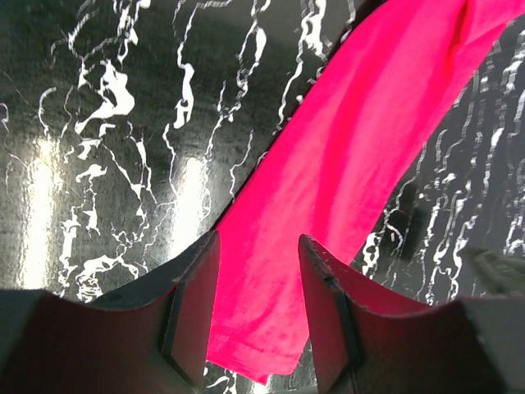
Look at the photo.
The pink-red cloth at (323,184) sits 19.1 cm from the gripper's fingertips.
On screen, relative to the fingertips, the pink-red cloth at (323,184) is higher.
